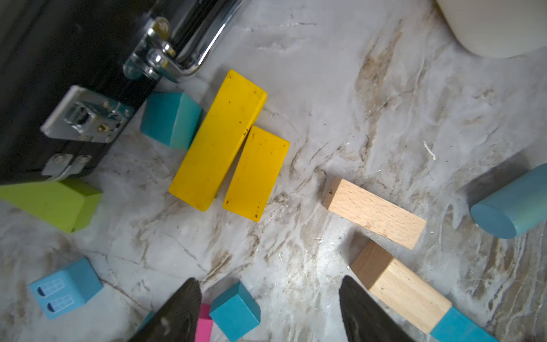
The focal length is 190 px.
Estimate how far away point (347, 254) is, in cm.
16.1
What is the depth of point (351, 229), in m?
0.158
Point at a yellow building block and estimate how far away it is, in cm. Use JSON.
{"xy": [240, 100], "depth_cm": 12.9}
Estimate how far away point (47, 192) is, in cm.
13.0
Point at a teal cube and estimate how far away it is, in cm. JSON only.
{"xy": [234, 312], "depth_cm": 14.6}
